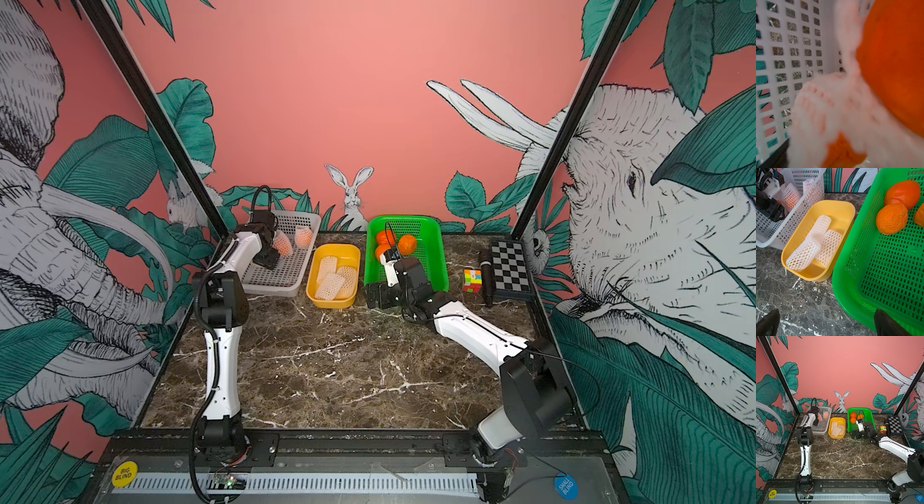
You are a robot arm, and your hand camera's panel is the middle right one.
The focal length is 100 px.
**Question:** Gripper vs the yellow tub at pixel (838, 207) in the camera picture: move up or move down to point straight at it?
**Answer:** Up

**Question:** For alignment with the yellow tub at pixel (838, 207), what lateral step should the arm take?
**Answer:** 3.8 centimeters right

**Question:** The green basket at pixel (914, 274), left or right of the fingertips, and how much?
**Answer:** 20.1 centimeters right

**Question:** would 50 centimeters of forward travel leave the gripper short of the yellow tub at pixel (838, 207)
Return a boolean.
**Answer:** False

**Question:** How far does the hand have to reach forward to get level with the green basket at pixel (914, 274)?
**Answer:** 12.4 centimeters

